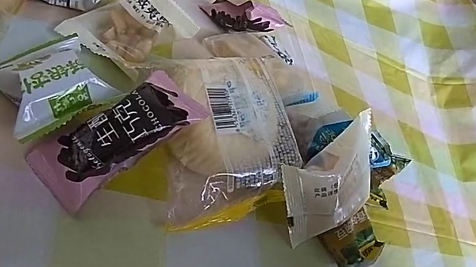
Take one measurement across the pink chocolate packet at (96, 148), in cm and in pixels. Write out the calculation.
Physical span ~ 8.0 cm
Edges: (46, 185), (179, 89)
Span in the image = sqrt((179 - 46)**2 + (185 - 89)**2) = 164 px
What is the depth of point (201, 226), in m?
0.206
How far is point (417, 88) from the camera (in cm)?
47.1
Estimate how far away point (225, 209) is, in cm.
19.9
